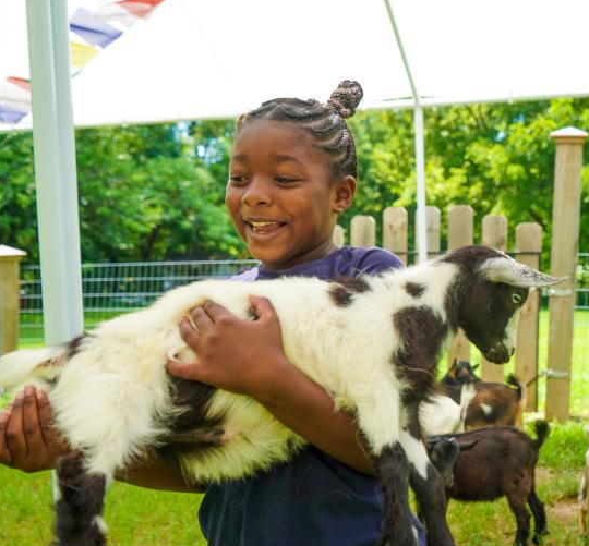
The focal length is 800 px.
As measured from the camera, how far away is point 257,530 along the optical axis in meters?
2.08

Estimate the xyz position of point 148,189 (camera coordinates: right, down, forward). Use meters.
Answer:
(-4.81, -2.77, 26.31)

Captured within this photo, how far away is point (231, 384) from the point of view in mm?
1846

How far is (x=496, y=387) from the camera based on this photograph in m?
6.65

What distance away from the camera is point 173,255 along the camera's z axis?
29.4 m

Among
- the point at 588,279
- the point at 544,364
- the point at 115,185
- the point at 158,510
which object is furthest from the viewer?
the point at 115,185

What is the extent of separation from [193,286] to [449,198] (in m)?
25.7

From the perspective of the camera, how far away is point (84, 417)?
177 centimetres

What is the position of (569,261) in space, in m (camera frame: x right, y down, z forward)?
(2.68, -0.12, 7.78)

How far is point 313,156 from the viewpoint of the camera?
88.0 inches

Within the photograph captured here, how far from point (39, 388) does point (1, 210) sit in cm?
2305

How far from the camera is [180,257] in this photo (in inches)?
1153

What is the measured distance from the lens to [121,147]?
2775 centimetres

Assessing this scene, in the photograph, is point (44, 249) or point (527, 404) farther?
point (527, 404)

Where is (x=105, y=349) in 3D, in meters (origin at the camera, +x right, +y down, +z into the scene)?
(-0.45, 0.18, 1.88)

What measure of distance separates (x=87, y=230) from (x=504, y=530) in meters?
21.2

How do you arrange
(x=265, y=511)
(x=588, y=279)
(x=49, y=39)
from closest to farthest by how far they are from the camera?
(x=265, y=511) < (x=49, y=39) < (x=588, y=279)

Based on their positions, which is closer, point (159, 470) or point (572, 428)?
point (159, 470)

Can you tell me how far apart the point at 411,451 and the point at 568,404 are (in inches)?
258

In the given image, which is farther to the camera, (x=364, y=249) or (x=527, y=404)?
(x=527, y=404)

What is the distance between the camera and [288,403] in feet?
6.12

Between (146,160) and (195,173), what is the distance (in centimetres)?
175

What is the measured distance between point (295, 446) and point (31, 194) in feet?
73.9
